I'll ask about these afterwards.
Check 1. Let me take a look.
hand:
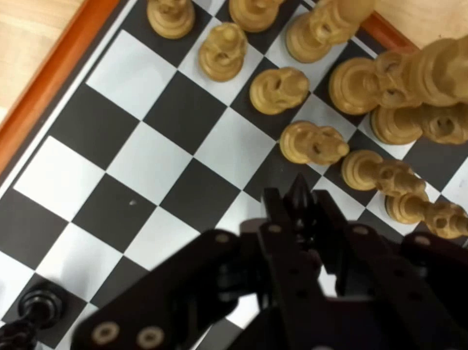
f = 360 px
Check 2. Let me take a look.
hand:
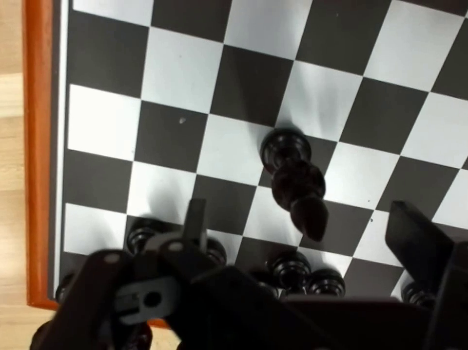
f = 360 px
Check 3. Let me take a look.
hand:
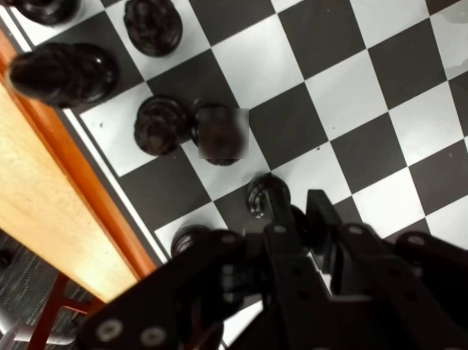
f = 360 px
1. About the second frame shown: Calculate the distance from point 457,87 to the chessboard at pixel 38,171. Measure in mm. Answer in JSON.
{"value_mm": 256}
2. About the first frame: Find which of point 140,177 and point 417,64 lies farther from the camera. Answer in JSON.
{"value": "point 140,177"}
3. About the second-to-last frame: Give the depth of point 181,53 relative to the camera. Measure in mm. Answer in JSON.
{"value_mm": 192}
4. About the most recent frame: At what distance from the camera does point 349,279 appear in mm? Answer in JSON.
{"value_mm": 115}
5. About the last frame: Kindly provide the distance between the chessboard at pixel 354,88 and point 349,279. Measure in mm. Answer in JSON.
{"value_mm": 132}
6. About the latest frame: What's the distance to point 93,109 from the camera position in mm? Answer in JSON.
{"value_mm": 193}
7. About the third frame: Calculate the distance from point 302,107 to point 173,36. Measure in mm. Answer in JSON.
{"value_mm": 83}
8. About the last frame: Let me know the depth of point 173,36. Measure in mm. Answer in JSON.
{"value_mm": 177}
